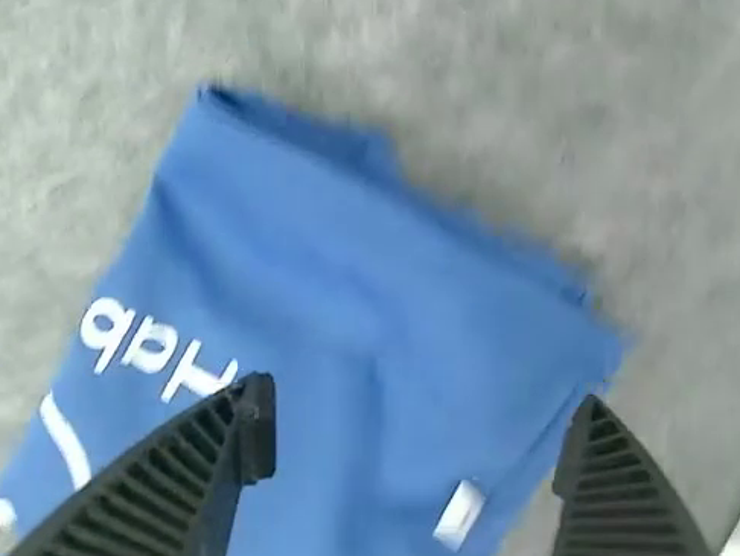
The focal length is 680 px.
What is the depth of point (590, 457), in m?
0.106
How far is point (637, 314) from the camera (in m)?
0.217
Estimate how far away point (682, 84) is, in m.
0.206
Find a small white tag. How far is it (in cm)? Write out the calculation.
Pixel: (457, 520)
Endpoints: (443, 545), (475, 488)
Size in the image = sqrt((475 - 443)**2 + (545 - 488)**2) = 65 px
Real size ~ 2.3 cm
Depth = focal length * real size / size in the image = 680 * 2.3 / 65 = 24.1 cm
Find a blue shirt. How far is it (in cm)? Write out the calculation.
Pixel: (434, 352)
Endpoints: (101, 279), (515, 518)
Size in the image = sqrt((515 - 101)**2 + (518 - 279)**2) = 478 px
Real size ~ 15.8 cm
Depth = focal length * real size / size in the image = 680 * 15.8 / 478 = 22.5 cm
